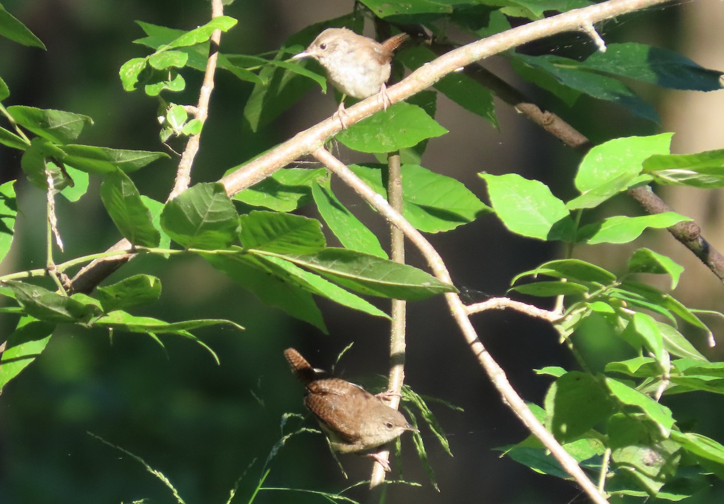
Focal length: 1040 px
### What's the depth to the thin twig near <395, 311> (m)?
0.690

